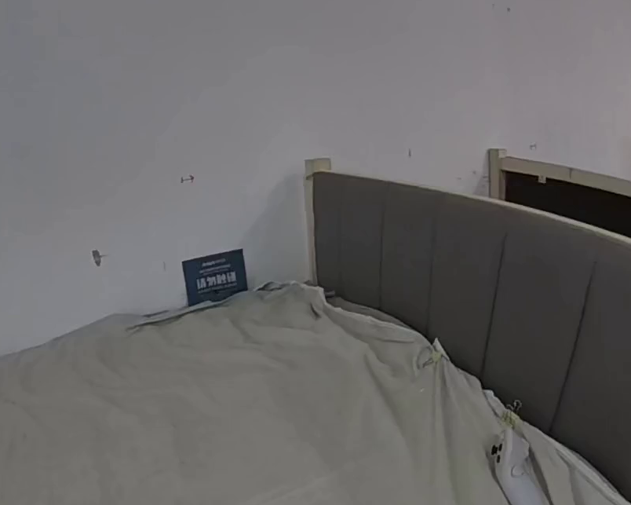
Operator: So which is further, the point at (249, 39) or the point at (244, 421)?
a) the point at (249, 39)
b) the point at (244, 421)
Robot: a
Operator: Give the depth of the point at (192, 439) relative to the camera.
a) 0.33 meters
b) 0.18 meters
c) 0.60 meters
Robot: c
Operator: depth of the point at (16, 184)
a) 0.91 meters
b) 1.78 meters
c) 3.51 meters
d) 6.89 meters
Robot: a
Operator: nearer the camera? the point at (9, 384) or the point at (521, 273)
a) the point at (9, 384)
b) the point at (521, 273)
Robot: b
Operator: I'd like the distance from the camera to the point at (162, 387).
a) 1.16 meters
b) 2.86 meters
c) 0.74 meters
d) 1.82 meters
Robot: c
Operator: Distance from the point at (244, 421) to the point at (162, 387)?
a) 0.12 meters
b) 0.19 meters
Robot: b
